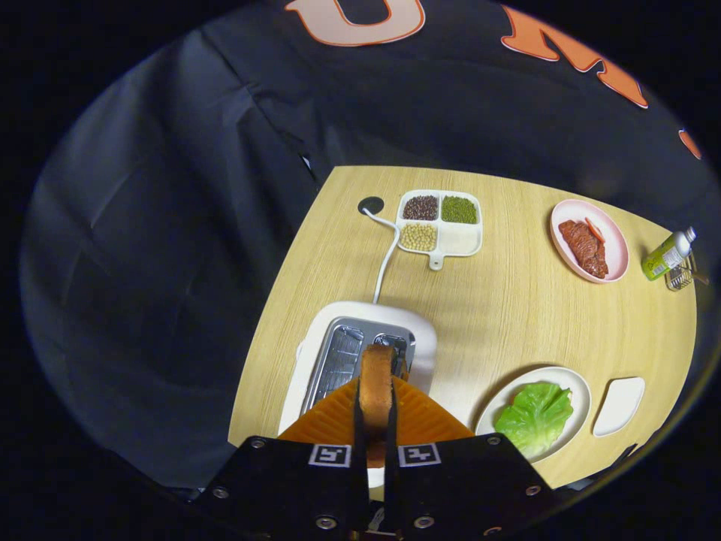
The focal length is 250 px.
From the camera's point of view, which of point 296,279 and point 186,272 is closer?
point 296,279

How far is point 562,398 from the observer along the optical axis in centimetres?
22.0

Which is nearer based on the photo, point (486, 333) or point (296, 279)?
point (486, 333)

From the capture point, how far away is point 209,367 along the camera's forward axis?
0.68m

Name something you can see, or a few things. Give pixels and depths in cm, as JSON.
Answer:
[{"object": "white plate", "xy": [569, 376], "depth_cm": 23.6}]

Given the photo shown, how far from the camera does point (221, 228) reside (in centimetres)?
73.3

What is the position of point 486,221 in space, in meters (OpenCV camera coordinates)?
(0.250, -0.116, 0.440)

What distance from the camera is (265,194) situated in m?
0.77

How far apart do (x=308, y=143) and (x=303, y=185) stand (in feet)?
0.60

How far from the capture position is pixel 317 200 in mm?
589

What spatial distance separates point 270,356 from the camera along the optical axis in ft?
1.35

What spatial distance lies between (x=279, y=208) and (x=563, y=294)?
899mm

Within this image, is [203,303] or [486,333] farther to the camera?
[203,303]

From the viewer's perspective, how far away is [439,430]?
2.98 inches

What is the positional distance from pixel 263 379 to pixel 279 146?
2.498ft

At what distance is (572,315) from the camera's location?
30.0 cm

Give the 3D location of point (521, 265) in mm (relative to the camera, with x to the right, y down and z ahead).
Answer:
(287, -13, 374)

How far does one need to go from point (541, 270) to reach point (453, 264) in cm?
17.2
